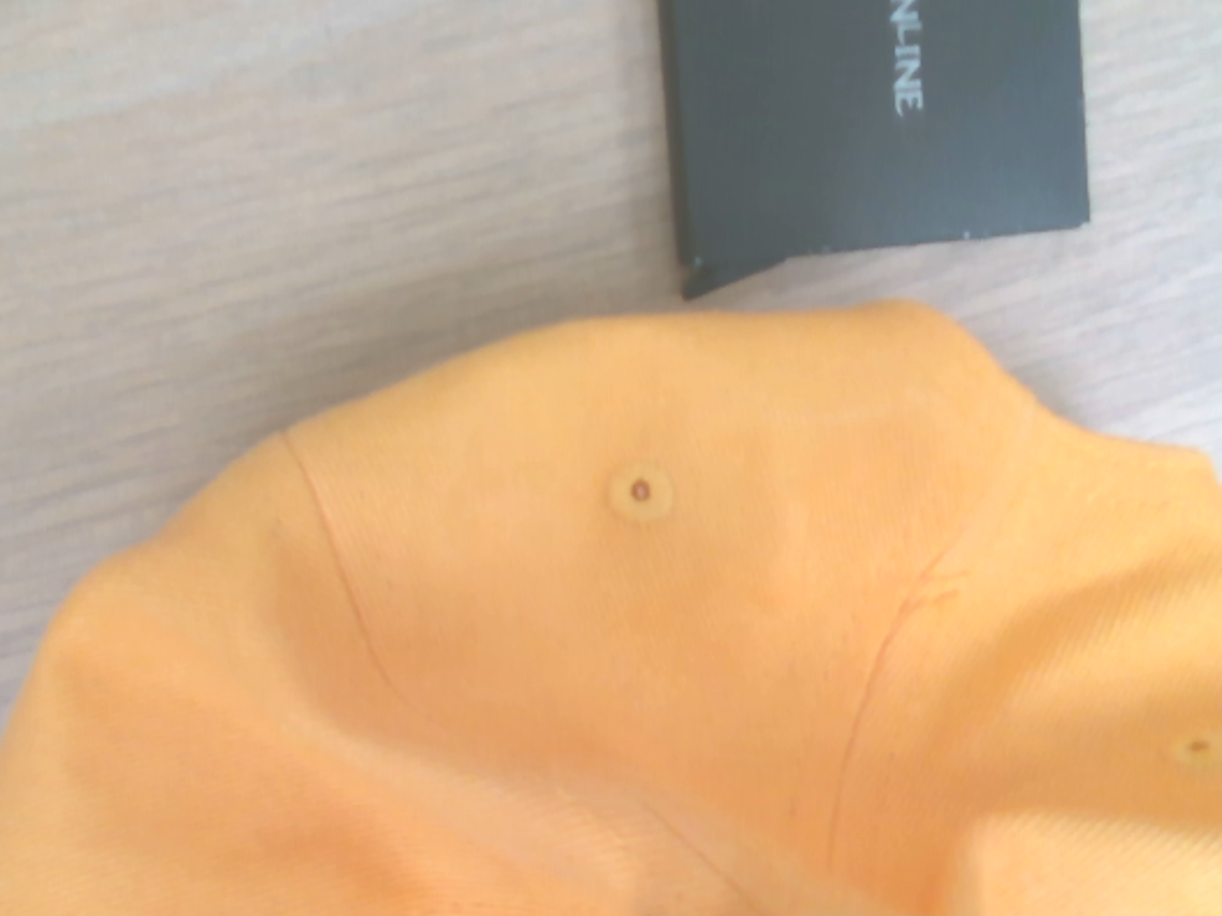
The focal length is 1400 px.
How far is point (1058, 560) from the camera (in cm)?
18.5
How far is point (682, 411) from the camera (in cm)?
17.8
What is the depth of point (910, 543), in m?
0.183
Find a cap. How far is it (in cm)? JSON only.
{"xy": [666, 657], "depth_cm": 18.1}
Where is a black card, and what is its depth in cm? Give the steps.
Location: (868, 33)
Edge pixels: (664, 58), (1078, 36)
Size in the image = sqrt((1078 - 664)^2 + (58 - 36)^2) = 415 px
True size: about 6.0 cm
Distance = focal length * true size / size in the image = 1400 * 6.0 / 415 = 20.2 cm
